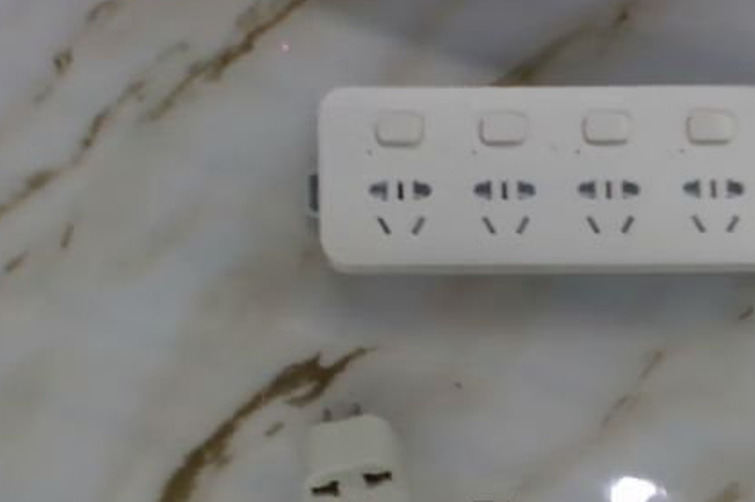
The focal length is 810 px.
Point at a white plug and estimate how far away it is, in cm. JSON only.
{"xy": [356, 475], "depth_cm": 30.1}
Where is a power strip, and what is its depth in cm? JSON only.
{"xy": [645, 177], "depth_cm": 32.9}
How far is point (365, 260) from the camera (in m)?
0.32
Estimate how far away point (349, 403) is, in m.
0.34
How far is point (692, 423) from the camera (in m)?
0.35
